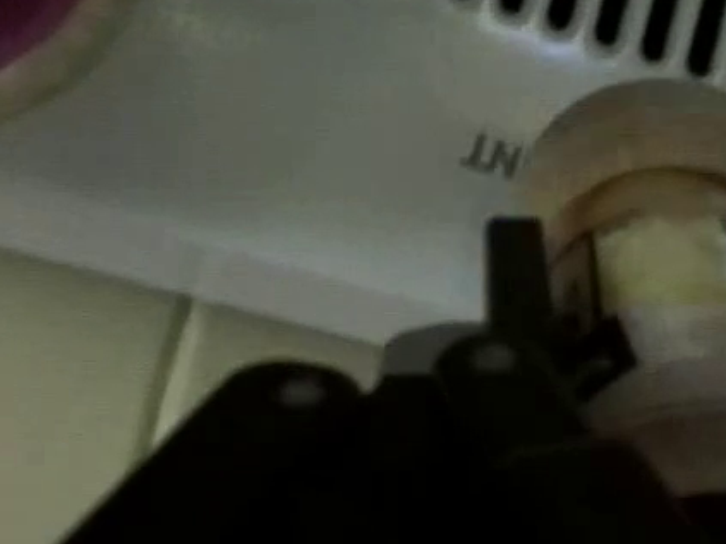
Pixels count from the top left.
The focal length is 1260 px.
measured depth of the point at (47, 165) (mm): 263
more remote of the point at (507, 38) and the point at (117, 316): point at (117, 316)
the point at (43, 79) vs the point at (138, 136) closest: point at (43, 79)
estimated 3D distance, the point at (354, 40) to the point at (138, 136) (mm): 51
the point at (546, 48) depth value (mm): 283
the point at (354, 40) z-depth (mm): 275
